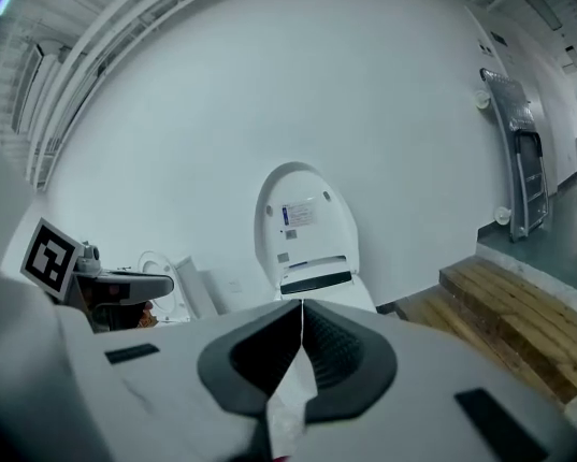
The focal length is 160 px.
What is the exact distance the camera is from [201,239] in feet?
2.989

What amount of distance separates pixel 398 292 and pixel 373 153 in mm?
832

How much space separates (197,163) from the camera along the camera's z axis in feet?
2.619

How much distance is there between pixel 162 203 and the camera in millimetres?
891

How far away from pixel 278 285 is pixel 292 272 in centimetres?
9.4

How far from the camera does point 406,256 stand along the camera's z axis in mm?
794

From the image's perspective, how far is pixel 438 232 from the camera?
0.731 metres

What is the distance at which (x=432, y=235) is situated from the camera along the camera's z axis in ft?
2.435

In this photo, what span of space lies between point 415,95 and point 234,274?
57.38 inches

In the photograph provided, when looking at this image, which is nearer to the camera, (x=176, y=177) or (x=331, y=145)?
(x=331, y=145)

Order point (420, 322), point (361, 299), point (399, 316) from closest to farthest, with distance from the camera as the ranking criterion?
point (361, 299) < point (420, 322) < point (399, 316)

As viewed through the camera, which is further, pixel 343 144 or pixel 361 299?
pixel 343 144

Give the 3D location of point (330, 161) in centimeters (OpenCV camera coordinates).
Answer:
(19.9, -33.1, 71.5)

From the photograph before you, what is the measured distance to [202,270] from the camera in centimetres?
96.3

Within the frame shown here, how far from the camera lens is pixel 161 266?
0.719m

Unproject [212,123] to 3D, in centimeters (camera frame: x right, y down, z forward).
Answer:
(-42.4, -57.4, 73.0)

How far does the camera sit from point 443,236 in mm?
733

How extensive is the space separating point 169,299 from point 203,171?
71.4 centimetres

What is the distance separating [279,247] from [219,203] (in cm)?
41.4

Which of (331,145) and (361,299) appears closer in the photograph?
(361,299)

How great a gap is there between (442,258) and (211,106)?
1640mm

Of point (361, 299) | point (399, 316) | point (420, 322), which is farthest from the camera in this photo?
point (399, 316)

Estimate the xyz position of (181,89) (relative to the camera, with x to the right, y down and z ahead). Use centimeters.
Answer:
(-68.5, -84.7, 69.0)
